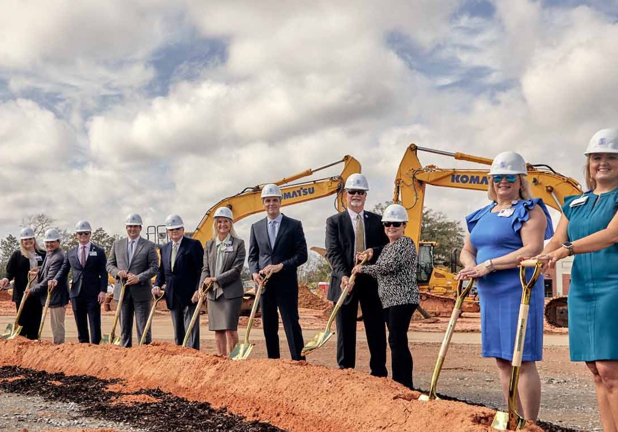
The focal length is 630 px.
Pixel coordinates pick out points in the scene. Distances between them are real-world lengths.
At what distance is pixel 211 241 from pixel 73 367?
234cm

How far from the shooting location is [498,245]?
4019 millimetres

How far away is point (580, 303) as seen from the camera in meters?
3.45

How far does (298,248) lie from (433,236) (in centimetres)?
3846

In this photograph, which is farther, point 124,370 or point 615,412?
point 124,370

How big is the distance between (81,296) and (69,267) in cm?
49

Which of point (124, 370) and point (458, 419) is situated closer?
point (458, 419)

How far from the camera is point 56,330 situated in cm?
908

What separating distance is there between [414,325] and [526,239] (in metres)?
14.6

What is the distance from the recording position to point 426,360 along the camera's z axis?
10.1 meters

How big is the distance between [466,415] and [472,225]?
1.29 metres

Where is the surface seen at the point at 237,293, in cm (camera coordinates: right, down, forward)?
(-84, 91, 741)

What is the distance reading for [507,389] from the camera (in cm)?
397

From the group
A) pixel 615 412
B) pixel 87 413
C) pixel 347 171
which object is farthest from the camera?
pixel 347 171

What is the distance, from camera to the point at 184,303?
809 centimetres

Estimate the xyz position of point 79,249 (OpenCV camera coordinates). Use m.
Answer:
(-3.22, 0.46, 8.76)

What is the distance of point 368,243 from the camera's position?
6.04 metres

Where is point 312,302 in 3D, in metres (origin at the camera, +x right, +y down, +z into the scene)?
(0.15, 3.37, 24.41)

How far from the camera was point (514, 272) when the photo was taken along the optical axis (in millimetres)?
3969

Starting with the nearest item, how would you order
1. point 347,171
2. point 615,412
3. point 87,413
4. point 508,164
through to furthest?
point 615,412
point 508,164
point 87,413
point 347,171

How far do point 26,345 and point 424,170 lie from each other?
11.5 meters

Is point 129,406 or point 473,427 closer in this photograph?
point 473,427

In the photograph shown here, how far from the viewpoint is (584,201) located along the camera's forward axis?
3.55 meters
